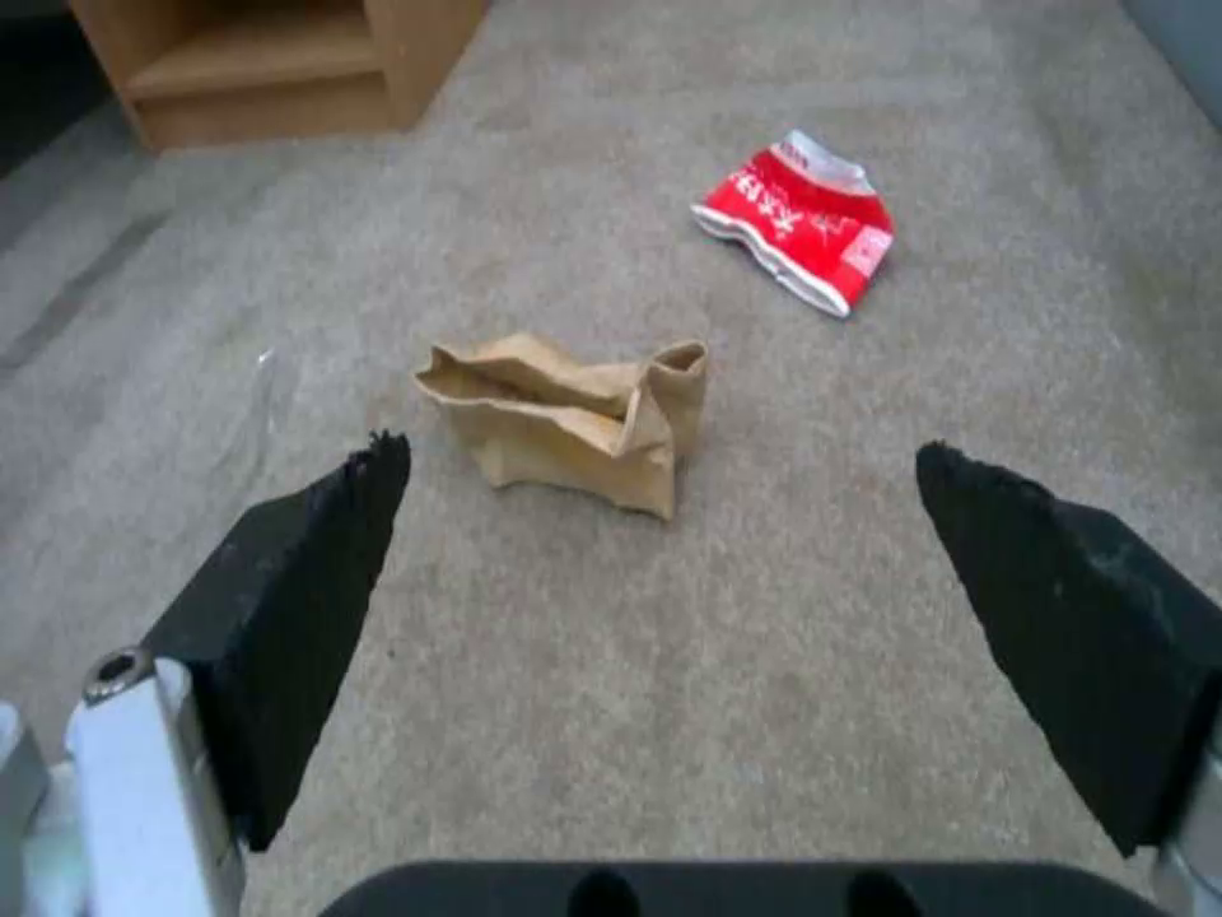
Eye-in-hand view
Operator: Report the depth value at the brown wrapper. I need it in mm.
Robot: around 352 millimetres
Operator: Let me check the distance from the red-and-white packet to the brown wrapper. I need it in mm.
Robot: around 280 millimetres
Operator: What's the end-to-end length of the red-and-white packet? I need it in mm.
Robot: around 149 millimetres
